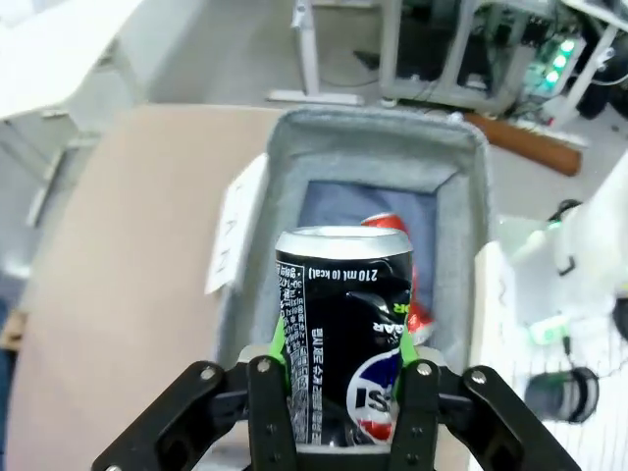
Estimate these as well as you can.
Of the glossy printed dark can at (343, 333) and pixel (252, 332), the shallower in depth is the glossy printed dark can at (343, 333).
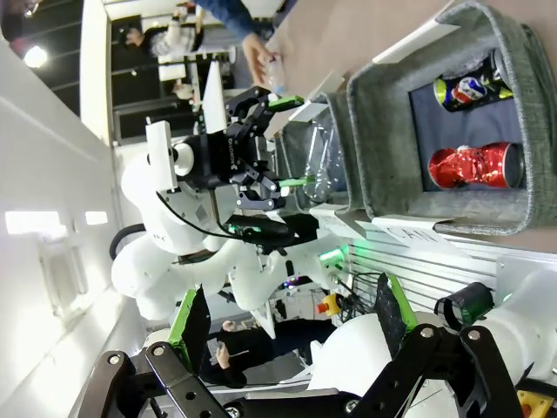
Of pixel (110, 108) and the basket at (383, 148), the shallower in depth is the basket at (383, 148).
